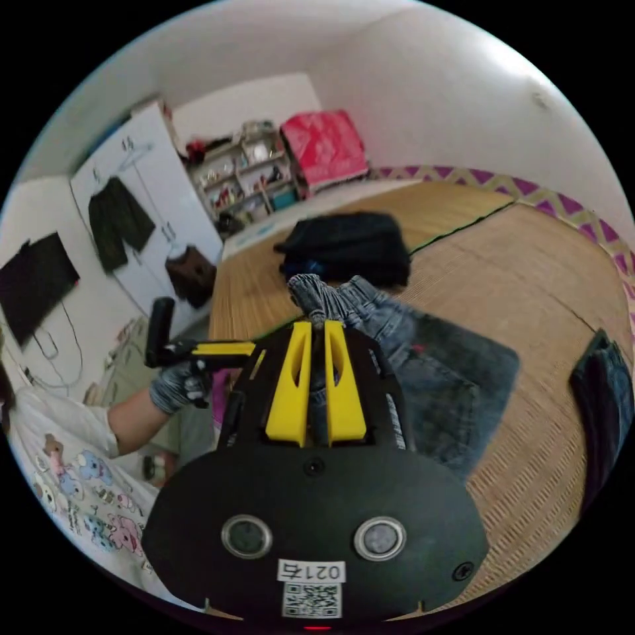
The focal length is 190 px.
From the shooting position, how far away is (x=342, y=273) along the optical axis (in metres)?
0.601

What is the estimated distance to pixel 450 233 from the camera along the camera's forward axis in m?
0.671

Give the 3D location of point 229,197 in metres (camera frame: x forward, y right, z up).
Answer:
(2.157, -1.308, 1.809)

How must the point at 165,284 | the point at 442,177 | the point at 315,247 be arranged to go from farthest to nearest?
the point at 165,284, the point at 442,177, the point at 315,247

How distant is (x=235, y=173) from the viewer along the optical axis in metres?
1.956

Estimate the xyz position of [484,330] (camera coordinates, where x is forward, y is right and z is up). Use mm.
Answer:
(343, 382, -14)

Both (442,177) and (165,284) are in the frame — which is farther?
(165,284)

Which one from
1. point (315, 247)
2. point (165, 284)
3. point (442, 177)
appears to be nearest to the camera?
point (315, 247)

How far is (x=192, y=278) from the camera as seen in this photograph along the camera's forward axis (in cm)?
207.3

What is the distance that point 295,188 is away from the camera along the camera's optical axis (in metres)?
2.452

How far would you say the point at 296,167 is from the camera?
212.1 cm

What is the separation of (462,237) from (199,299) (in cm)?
283.8

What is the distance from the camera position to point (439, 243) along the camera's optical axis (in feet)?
2.084

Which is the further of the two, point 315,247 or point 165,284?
point 165,284

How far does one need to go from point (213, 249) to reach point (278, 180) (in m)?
1.418

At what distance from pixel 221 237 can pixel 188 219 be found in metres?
0.483

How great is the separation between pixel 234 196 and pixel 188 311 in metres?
1.784

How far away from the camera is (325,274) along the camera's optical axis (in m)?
0.627

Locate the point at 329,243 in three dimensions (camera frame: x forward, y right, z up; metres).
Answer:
(0.600, 0.026, 0.269)

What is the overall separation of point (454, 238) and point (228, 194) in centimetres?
285.3

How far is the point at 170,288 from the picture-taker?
206.0 centimetres

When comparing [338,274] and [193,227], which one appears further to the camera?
[193,227]

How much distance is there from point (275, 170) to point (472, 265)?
2948 mm
